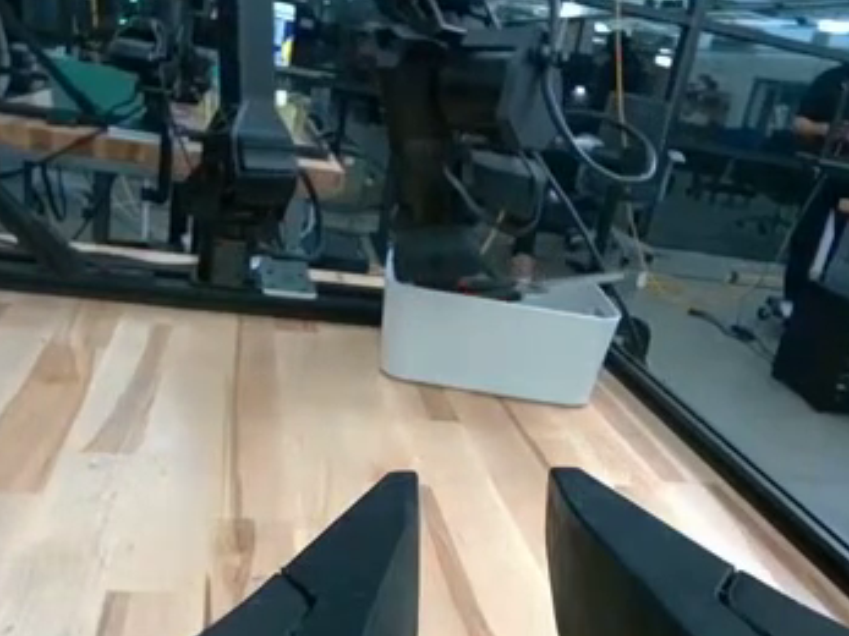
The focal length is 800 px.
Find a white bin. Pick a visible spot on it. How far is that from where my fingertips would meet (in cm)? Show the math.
Where the fingertips would meet: at (505, 520), depth ≈ 10.9 cm
White bin: at (507, 348), depth ≈ 64.0 cm
Forward = object depth - fingertip depth = 64.0 - 10.9 = 53.1 cm
Right of the fingertips ≈ 5.3 cm
Down from the fingertips ≈ -4.7 cm
Distance = √(forward² + right² + down²) = √(53.1² + 5.3² + (-4.7)²) = 53.6 cm
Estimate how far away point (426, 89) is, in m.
0.547
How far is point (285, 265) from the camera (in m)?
0.811
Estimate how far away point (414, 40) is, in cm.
54.1
